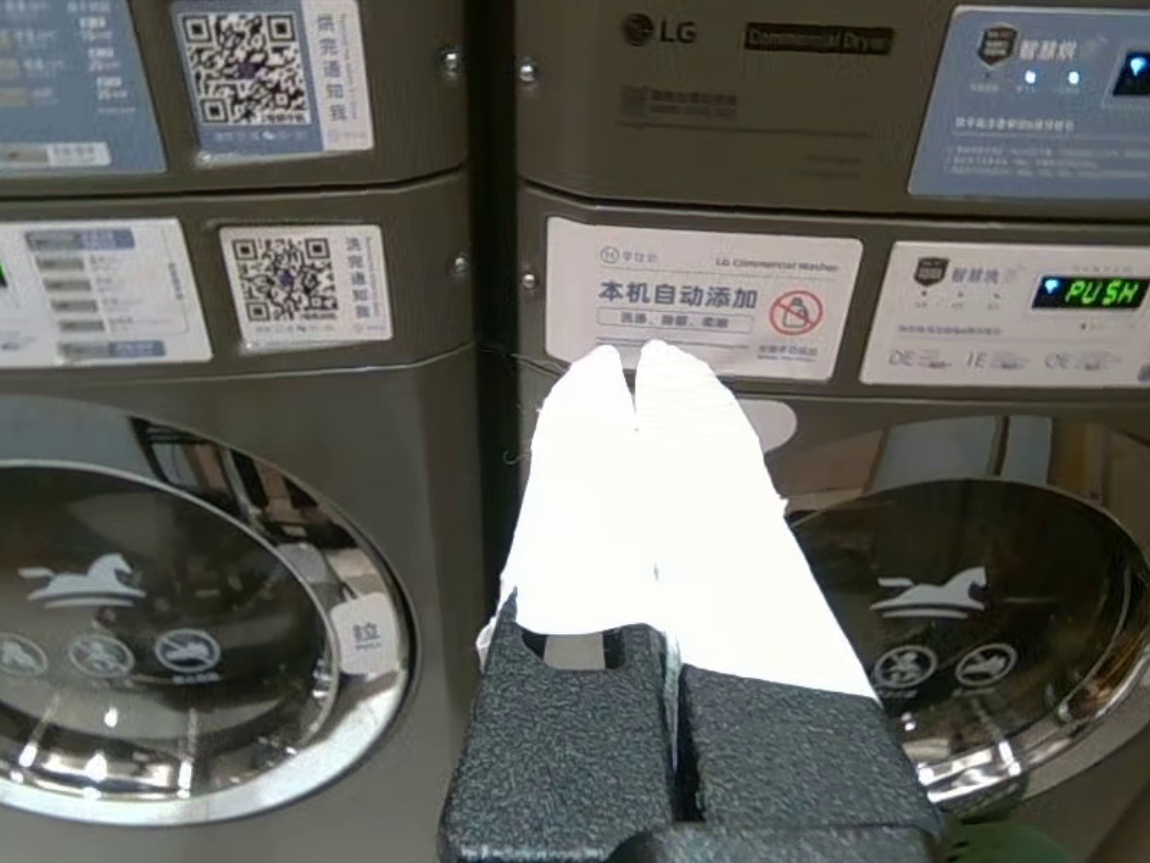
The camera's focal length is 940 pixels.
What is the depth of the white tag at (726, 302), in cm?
58.7
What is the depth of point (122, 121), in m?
0.52
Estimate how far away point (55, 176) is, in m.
0.54
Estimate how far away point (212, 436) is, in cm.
66.8
